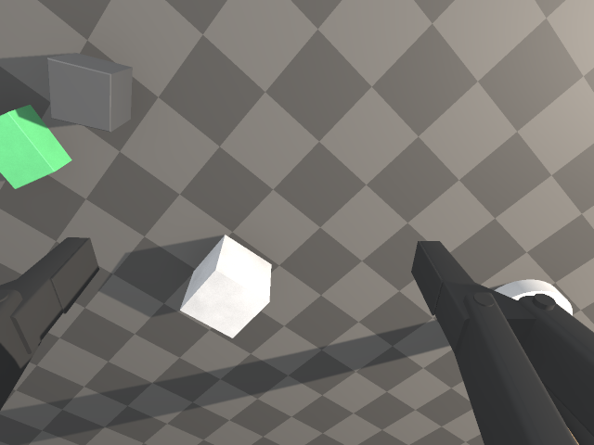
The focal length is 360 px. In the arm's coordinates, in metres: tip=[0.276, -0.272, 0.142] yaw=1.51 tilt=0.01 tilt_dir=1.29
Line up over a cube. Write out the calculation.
Cube: at (228, 287)
Going straight down, the gripper lands at: (271, 122)
Error right in the image ≈ -0.033 m
Error up in the image ≈ -0.116 m
Image right, in the arm's axes = (cos(yaw), sin(yaw)) = (cos(1.51), sin(1.51)) = (0.061, 0.998)
Image up, in the arm's axes = (-sin(yaw), cos(yaw)) = (-0.998, 0.061)
Move = error right × image right + error up × image up = -0.033 × (0.061, 0.998) + (-0.116) × (-0.998, 0.061) = (0.114, -0.040) m
Target = tip + move = (0.276, -0.272) + (0.114, -0.040) = (0.390, -0.312) m
Length of the move = √(0.114² + (-0.040)²) = 0.121 m
Lined up before the move (within 0.02 m)? 0.121 ≥ 0.02, so no
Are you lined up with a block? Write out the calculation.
Block: at (89, 91)
Going straight down, the gripper lands at: (271, 122)
Error right in the image ≈ -0.111 m
Error up in the image ≈ 0.026 m
Image right, in the arm's axes = (cos(yaw), sin(yaw)) = (cos(1.51), sin(1.51)) = (0.061, 0.998)
Image up, in the arm's axes = (-sin(yaw), cos(yaw)) = (-0.998, 0.061)
Move = error right × image right + error up × image up = -0.111 × (0.061, 0.998) + 0.026 × (-0.998, 0.061) = (-0.033, -0.109) m
Target = tip + move = (0.276, -0.272) + (-0.033, -0.109) = (0.243, -0.381) m
Length of the move = √((-0.033)² + (-0.109)²) = 0.114 m
Lined up (within 0.02 m)? 0.114 ≥ 0.02, so no
